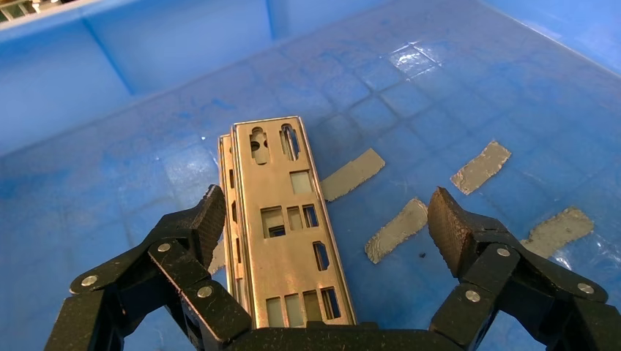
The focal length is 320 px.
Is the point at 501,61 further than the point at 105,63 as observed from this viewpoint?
Yes

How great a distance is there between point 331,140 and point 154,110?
0.141 meters

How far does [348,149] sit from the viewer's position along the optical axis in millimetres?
214

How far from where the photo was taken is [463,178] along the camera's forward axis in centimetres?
19.6

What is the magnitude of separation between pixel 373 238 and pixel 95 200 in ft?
0.574

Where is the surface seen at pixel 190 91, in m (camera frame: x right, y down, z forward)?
(-0.098, -0.072, 0.257)

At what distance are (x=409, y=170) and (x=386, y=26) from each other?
0.543 feet

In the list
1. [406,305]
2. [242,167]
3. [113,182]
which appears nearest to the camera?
[406,305]

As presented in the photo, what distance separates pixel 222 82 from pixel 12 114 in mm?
143

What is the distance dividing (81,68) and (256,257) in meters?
0.187

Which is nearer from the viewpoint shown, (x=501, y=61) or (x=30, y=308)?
(x=30, y=308)

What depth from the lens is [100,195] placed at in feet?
0.669

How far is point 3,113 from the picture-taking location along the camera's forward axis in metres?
0.213

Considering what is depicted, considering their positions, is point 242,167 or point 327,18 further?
point 327,18

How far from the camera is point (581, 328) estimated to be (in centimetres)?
7.9

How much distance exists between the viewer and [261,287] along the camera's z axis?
0.144 m

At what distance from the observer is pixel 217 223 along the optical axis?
0.457 feet

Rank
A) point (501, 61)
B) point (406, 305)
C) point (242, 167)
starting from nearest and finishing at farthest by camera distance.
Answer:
point (406, 305), point (242, 167), point (501, 61)

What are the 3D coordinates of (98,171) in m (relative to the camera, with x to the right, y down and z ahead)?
(-0.145, -0.005, 0.216)

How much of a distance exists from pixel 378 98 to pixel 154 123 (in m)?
0.170

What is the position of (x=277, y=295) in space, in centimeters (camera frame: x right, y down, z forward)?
(-1.5, 5.2, 14.2)

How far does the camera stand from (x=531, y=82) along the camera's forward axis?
0.791ft

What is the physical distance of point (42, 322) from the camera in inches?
6.34
